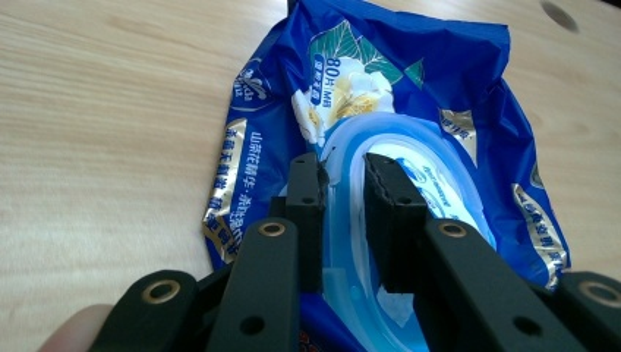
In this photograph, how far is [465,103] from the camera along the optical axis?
0.16 m

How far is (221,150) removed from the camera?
0.375 feet

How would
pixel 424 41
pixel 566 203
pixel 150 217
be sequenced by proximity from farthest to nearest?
pixel 566 203 > pixel 424 41 > pixel 150 217

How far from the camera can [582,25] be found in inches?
13.47

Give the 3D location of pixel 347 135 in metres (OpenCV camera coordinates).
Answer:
(0.014, -0.015, 0.119)

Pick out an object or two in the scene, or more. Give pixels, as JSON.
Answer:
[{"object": "pale blue plastic lid", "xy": [440, 147]}]

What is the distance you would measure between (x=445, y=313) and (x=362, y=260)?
0.03 m

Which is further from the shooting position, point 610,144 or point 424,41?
point 610,144

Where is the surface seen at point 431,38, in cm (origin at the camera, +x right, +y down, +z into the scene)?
(5.9, -6.7, 15.5)

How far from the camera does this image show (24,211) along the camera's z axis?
0.303 ft

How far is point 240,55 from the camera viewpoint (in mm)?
151

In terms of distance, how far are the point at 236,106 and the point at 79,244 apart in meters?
0.07

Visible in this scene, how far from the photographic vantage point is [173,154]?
116 millimetres

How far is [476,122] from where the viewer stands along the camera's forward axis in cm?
16.3

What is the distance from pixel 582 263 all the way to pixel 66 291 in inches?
8.64

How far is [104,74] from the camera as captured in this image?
4.81 inches

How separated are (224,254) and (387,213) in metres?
0.05

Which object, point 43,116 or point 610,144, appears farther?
point 610,144
